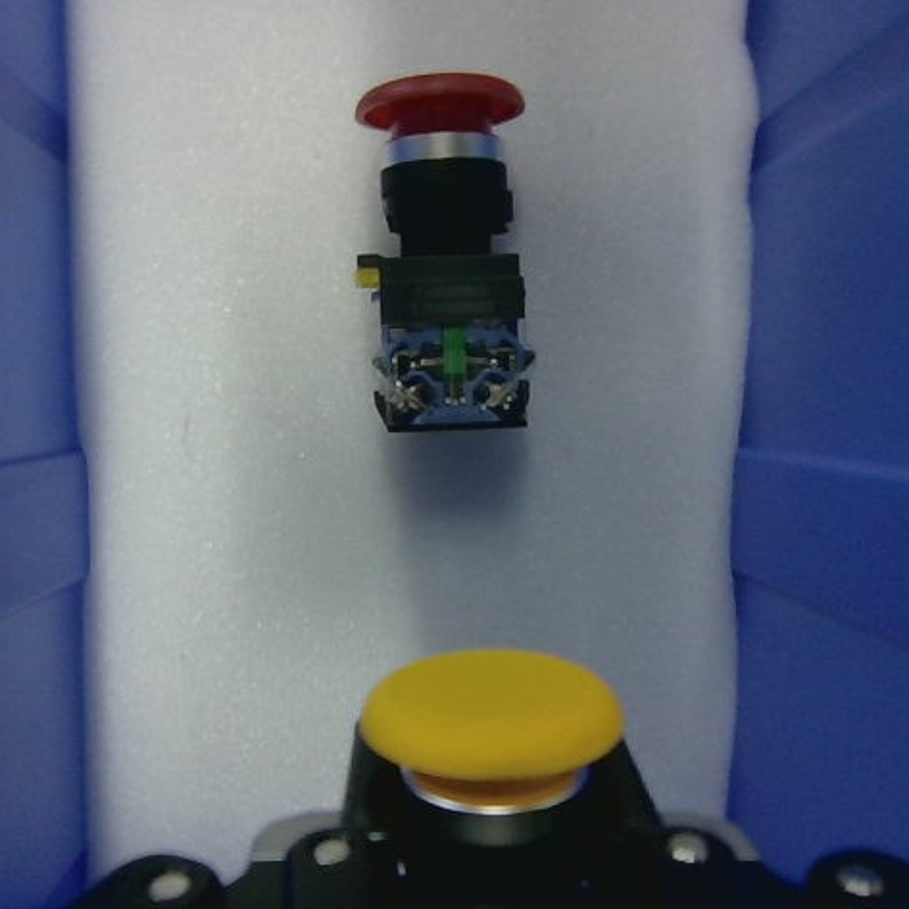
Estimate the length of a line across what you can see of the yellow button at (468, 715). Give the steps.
True size ≈ 3.9 cm
Edges: (362, 715), (621, 715)
Size in the image = 621 − 362 = 259 px
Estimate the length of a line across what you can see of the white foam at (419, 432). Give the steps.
True size ≈ 16.8 cm
Edges: (85, 432), (735, 432)
Size in the image = 735 − 85 = 650 px
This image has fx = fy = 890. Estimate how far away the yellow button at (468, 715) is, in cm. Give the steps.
Depth = focal length × true size / size in the image = 890 × 3.9 / 259 = 13.4 cm
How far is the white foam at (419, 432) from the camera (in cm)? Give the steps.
Depth = focal length × true size / size in the image = 890 × 16.8 / 650 = 23.0 cm
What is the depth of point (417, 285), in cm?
19.8
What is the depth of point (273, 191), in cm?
22.6
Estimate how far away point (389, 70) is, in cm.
22.6
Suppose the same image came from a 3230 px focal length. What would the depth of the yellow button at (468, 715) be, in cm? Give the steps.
Depth = focal length × true size / size in the image = 3230 × 3.9 / 259 = 48.6 cm
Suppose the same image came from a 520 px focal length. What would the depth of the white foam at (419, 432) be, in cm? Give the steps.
Depth = focal length × true size / size in the image = 520 × 16.8 / 650 = 13.4 cm
